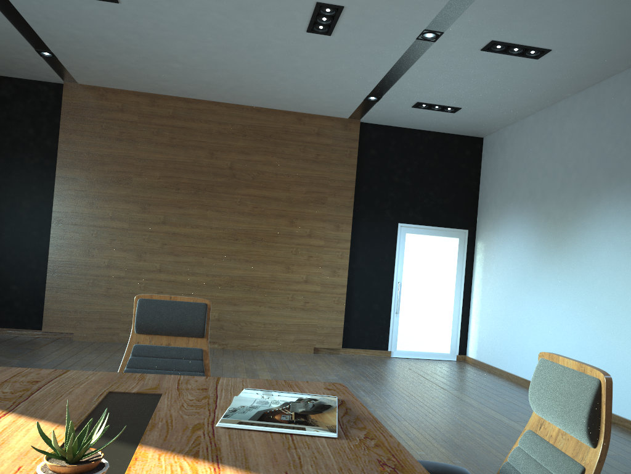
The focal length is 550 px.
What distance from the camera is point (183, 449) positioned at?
4.98ft

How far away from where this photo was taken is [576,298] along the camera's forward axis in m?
6.34

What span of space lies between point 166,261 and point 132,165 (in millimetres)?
1491

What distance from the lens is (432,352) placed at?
893 centimetres

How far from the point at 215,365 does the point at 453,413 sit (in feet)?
9.99

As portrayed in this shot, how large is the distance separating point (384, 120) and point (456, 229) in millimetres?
2143

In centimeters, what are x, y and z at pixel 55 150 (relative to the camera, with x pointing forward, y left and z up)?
(797, 380, 163)

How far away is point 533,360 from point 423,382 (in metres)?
1.49

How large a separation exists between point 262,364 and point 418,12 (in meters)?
4.59

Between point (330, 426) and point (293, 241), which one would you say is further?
point (293, 241)

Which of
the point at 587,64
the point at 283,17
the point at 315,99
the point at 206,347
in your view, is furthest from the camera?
the point at 315,99

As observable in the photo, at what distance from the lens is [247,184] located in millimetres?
8329

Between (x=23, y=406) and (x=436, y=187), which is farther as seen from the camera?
(x=436, y=187)

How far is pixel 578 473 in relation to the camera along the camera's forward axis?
1450mm

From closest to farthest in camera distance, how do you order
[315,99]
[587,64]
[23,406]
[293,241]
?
[23,406]
[587,64]
[315,99]
[293,241]

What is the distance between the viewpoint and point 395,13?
16.4ft

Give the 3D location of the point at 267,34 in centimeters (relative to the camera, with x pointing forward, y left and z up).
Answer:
(569, 50, 237)

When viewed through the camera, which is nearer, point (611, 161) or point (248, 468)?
point (248, 468)

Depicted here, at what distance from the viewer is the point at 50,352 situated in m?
6.86

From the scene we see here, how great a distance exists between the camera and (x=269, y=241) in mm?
8386

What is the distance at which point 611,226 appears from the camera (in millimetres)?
5858

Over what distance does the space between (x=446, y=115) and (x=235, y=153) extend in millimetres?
3185

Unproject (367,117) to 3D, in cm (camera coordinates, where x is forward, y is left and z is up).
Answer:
(844, -80, 223)
